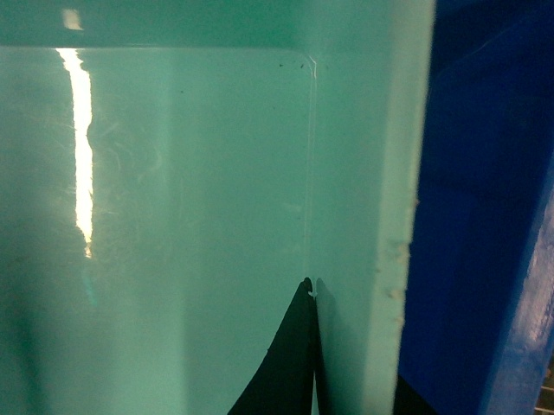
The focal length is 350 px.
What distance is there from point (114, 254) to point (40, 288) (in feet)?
0.119

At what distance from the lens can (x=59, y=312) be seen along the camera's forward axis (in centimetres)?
14.8

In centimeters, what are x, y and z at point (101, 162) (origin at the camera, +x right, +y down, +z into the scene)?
(-7.1, -2.1, 13.6)

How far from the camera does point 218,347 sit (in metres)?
0.152

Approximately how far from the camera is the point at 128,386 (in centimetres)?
15.5

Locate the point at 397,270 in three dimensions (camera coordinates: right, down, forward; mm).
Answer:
(20, 10, 60)

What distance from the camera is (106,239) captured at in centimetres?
14.2

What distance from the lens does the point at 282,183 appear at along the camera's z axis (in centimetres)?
13.8

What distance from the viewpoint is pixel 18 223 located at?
0.141 meters

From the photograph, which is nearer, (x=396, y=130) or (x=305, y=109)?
(x=396, y=130)

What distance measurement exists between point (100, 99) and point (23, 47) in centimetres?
3.2

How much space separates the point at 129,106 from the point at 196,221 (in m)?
0.051

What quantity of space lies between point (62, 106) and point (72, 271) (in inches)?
2.64

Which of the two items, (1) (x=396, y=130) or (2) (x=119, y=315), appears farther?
(2) (x=119, y=315)

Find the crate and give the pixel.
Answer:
(475, 217)

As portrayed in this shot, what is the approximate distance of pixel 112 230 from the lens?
0.464ft

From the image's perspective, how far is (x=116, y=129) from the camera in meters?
0.133
